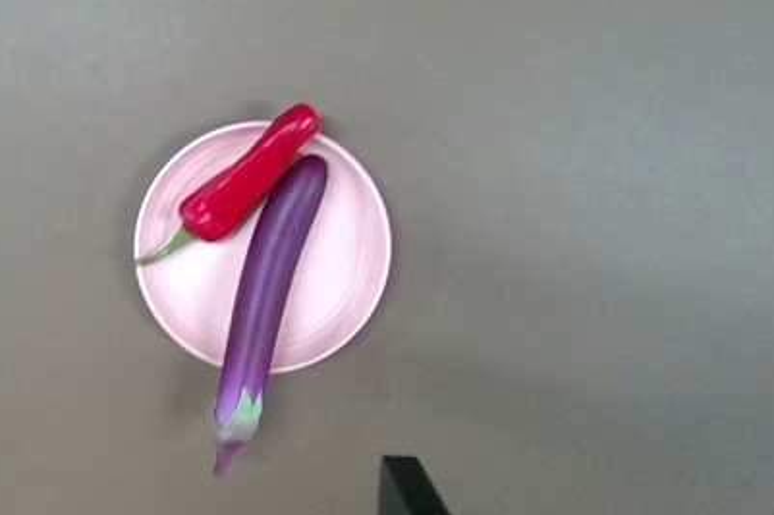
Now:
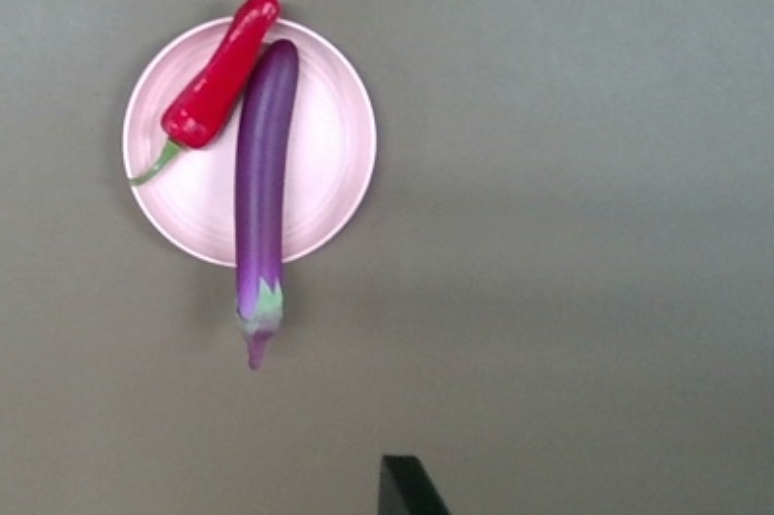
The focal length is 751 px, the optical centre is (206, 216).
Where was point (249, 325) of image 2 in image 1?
[222, 431]
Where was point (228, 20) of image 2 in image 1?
[266, 125]
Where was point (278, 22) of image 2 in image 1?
[315, 137]
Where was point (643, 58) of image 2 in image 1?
[674, 244]
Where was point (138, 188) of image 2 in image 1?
[142, 268]
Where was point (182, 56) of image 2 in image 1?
[213, 149]
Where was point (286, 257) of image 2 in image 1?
[275, 368]
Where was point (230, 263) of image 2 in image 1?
[218, 362]
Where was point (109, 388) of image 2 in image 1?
[71, 456]
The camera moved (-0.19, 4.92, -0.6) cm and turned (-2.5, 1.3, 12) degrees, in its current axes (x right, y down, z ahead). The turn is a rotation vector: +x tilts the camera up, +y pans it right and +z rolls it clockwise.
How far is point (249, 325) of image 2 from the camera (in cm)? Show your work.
In image 1: (222, 431)
Lens distortion: small
With the camera's turn undone = (222, 431) rotated by (2.5, -1.3, -12) degrees = (245, 390)
Disparity in y = 390 - 325 = 65 px
Pixels from centre = 390 - 216 = 174 px
Depth = (focal length * move down - pixels from centre * move ahead) / disparity = (751 * 4.92 - 174 * (-0.6)) / 65 = (3694.92 - (-104.4)) / 65 = 3799.32 / 65 = 58.5 cm
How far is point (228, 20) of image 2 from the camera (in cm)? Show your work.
In image 1: (266, 125)
Lens distortion: small
With the camera's turn undone = (266, 125) rotated by (2.5, -1.3, -12) degrees = (226, 83)
Disparity in y = 83 - 20 = 63 px
Pixels from centre = 83 - 216 = -133 px
Depth = (focal length * move down - pixels from centre * move ahead) / disparity = (751 * 4.92 - (-133) * (-0.6)) / 63 = (3694.92 - 79.8) / 63 = 3615.12 / 63 = 57.4 cm
